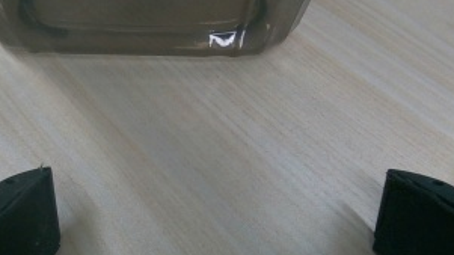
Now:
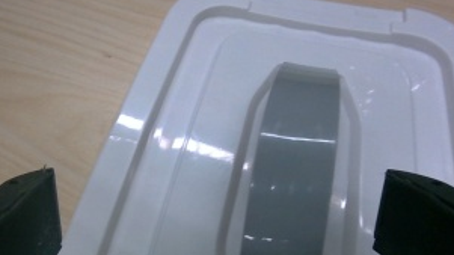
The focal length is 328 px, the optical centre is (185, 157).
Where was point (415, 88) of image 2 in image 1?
out of view
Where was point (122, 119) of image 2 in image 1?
out of view
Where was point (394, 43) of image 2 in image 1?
out of view
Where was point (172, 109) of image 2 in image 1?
out of view
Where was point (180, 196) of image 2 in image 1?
out of view
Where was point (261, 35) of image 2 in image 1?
out of view
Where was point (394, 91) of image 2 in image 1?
out of view
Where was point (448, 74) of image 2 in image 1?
out of view
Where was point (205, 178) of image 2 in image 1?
out of view
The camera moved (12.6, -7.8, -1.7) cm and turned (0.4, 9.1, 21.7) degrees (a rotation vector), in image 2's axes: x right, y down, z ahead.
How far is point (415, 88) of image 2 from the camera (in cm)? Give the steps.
In image 1: out of view, so can't triangulate
Depth ≈ 17.3 cm
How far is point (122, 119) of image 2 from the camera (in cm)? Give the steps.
In image 1: out of view, so can't triangulate
Depth ≈ 16.6 cm
